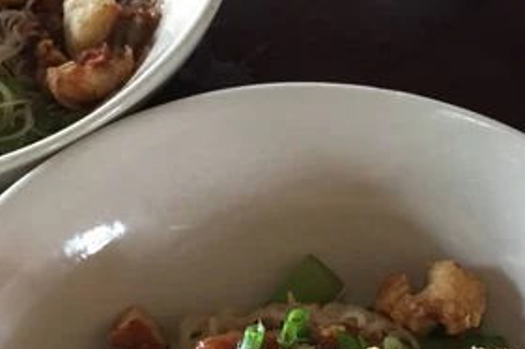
Prompt: How far away does the green leafy herb @ (309, 284) sit from the point where this was shot in mm? Leave out the unit.
Response: 340

